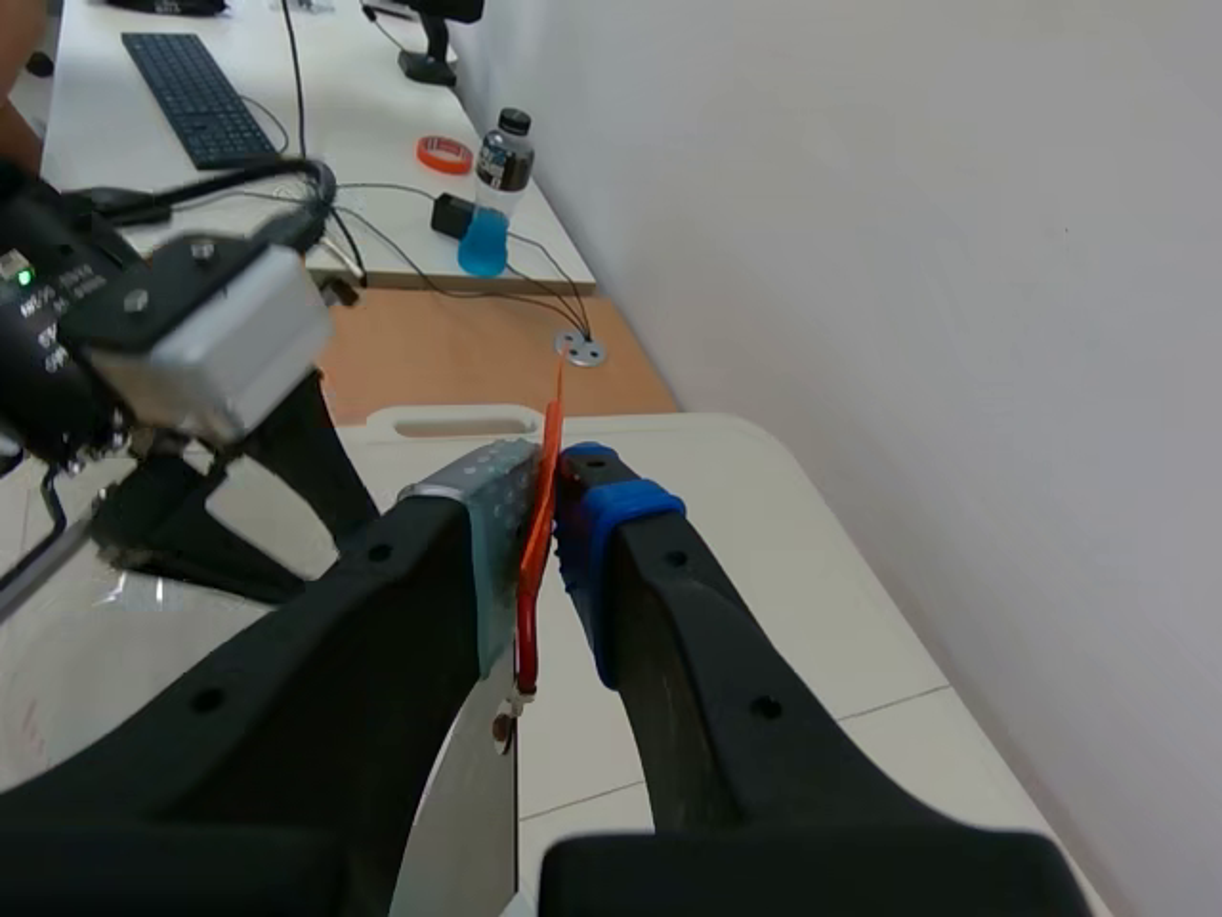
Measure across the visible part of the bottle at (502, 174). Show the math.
Physical span: about 22.8 cm
Edge pixels: (481, 276), (516, 110)
Span in the image = sqrt((516 - 481)^2 + (276 - 110)^2) = 170 px
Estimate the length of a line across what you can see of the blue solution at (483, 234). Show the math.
Physical span: about 9.2 cm
Edge pixels: (482, 276), (485, 209)
Span in the image = sqrt((485 - 482)^2 + (276 - 209)^2) = 67 px
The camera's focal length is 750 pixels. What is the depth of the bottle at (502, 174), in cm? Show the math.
Depth = focal length * physical span / span in the image = 750 * 22.8 / 170 = 100.6 cm
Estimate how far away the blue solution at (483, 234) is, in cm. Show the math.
Depth = focal length * physical span / span in the image = 750 * 9.2 / 67 = 103.0 cm
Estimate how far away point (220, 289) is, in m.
0.179
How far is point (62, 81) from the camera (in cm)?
104.0
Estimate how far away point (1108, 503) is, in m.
0.543
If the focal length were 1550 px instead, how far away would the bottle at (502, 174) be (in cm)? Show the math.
Depth = focal length * physical span / span in the image = 1550 * 22.8 / 170 = 207.9 cm
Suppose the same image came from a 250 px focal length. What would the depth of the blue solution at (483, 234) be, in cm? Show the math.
Depth = focal length * physical span / span in the image = 250 * 9.2 / 67 = 34.3 cm
